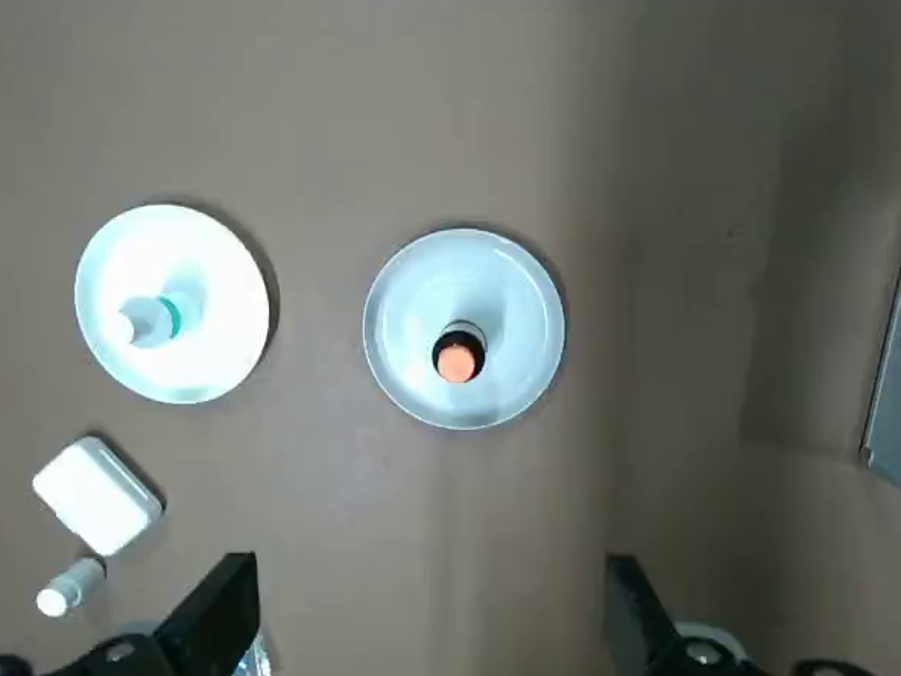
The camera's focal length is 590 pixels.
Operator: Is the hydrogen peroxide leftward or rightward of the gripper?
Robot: left
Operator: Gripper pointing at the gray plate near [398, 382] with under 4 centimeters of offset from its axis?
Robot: no
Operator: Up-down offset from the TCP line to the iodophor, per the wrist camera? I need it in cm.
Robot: 2.1 centimeters up
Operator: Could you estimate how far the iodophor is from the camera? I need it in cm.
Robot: around 45.9 centimeters
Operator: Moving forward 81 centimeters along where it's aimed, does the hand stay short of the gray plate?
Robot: no
